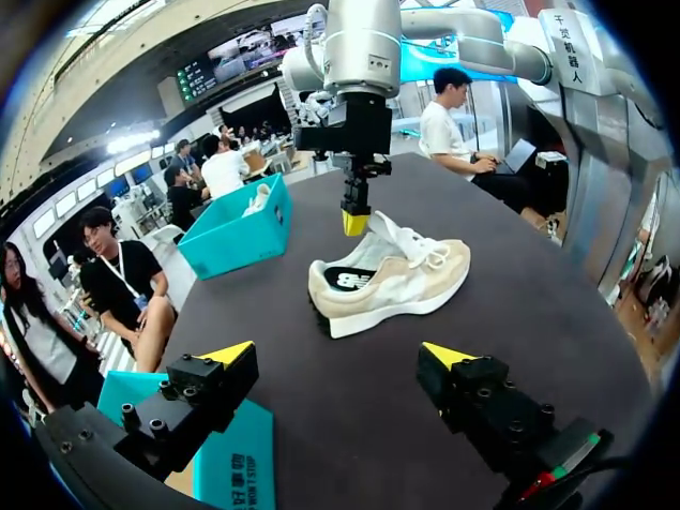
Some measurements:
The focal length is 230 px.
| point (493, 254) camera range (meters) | 0.397 |
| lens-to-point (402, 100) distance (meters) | 4.481 |
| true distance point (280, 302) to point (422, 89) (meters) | 5.515 |
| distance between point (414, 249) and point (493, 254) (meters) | 0.231 |
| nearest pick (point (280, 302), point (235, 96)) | point (280, 302) |
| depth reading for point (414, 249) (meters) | 0.310 |
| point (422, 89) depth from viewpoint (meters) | 3.868 |
